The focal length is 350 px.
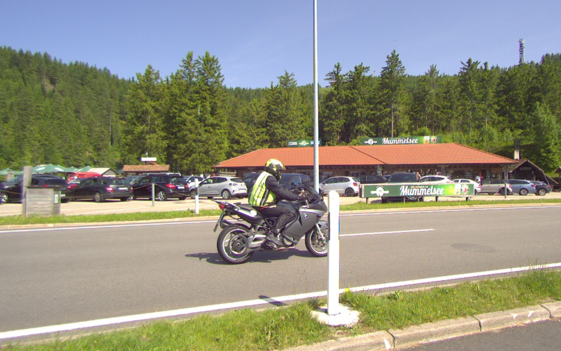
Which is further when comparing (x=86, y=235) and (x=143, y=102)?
(x=143, y=102)

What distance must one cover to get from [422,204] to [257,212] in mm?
10083

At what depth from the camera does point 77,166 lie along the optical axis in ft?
159

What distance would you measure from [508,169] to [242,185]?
48.0 m

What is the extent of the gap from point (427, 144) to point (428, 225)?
41.8 metres

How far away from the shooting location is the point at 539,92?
72.7m

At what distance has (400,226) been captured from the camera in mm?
8900

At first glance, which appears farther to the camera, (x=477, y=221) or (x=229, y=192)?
(x=477, y=221)

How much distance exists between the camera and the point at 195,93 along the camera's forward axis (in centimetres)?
5694

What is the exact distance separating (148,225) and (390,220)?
6.57 meters

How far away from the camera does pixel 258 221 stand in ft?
18.0

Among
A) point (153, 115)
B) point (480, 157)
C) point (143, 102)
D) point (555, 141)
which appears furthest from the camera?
point (153, 115)

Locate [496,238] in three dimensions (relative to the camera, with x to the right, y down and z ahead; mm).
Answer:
(4680, 1319, 7361)

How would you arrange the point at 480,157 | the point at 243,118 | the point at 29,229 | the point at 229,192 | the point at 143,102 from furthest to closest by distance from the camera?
the point at 243,118
the point at 143,102
the point at 480,157
the point at 29,229
the point at 229,192

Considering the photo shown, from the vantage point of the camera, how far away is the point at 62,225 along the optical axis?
9336mm

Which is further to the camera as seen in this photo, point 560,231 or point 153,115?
point 153,115

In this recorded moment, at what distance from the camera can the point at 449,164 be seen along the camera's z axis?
1770 inches

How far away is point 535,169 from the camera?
1668 inches

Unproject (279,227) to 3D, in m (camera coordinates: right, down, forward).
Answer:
(-0.02, 0.81, 5.74)

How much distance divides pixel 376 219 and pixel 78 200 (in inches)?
657

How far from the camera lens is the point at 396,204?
1326cm

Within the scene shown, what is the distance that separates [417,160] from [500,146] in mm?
16603

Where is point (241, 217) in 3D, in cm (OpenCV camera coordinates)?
(-60, 62, 542)
